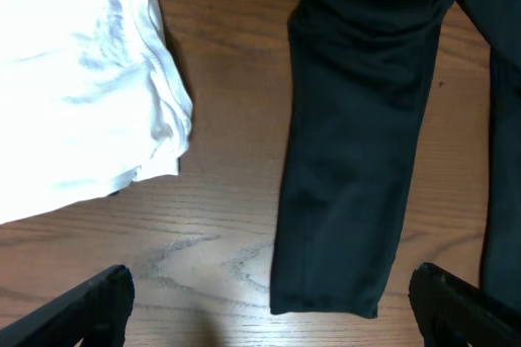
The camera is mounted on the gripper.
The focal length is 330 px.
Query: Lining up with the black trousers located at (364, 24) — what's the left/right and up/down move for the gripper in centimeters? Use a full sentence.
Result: Aligning the claw with the black trousers located at (364, 24) in the gripper frame takes 9.0 cm right and 5.4 cm up.
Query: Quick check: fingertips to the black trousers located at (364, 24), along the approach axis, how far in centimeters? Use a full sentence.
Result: Counting only the direction the gripper points, the black trousers located at (364, 24) are ahead of the jaw tips by 28.1 cm.
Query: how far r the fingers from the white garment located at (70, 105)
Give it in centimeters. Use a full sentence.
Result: The separation between the fingertips and the white garment located at (70, 105) measures 22.3 cm.
